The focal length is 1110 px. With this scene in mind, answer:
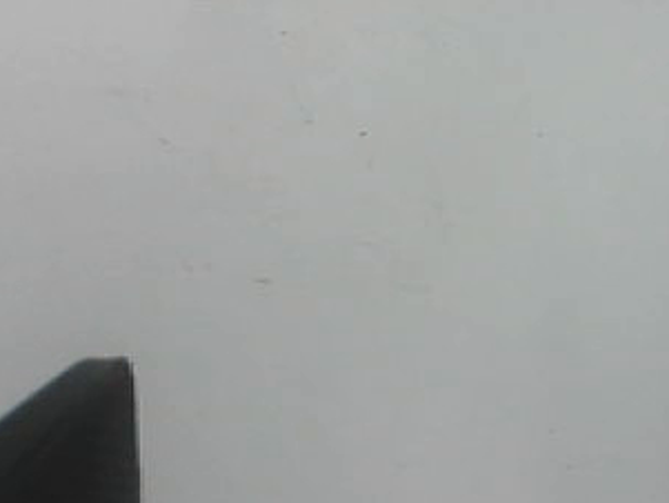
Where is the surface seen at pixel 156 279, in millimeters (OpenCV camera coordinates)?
(-65, 10, 426)

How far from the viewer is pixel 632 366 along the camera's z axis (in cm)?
39.5

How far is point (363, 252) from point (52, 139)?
0.456 ft

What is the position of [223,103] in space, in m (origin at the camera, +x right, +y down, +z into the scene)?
(-0.047, -0.063, 0.474)

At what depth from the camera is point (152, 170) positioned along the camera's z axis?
455 millimetres

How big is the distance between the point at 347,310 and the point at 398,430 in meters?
0.051

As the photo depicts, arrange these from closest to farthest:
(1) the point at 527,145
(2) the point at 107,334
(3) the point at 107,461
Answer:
(3) the point at 107,461, (2) the point at 107,334, (1) the point at 527,145

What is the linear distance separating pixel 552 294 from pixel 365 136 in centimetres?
10.5

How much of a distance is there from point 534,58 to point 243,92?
5.06 inches

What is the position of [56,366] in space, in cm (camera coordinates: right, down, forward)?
(-9.6, 3.9, 40.8)

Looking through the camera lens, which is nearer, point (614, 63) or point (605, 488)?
point (605, 488)

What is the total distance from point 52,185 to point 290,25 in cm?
12.6

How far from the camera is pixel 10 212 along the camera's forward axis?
44.7cm

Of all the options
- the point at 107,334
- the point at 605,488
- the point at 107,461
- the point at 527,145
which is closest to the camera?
the point at 107,461

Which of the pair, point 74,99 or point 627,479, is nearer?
point 627,479

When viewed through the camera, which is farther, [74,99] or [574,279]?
[74,99]

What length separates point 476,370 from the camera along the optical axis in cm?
39.7

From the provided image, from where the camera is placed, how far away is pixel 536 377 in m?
0.394

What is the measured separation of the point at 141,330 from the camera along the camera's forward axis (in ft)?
1.359

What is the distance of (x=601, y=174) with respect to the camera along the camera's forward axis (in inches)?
17.49

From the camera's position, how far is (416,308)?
41.3cm

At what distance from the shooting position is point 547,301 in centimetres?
41.2

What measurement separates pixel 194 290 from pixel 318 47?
0.132 meters
